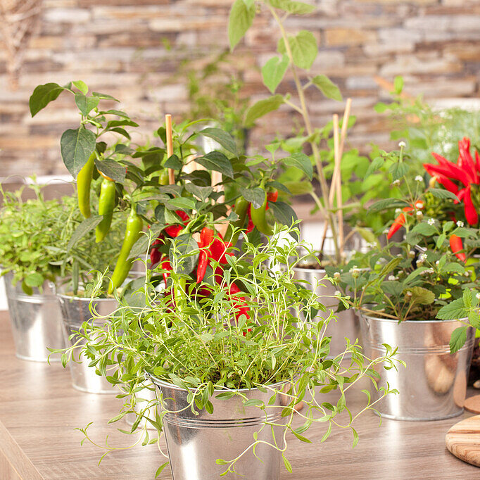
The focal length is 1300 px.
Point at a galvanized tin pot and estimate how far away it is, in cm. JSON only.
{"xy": [222, 444], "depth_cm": 123.7}
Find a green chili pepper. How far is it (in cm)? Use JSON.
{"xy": [124, 251], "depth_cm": 144.6}
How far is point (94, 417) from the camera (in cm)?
146.7
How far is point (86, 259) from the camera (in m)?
1.560
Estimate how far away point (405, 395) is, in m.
1.435
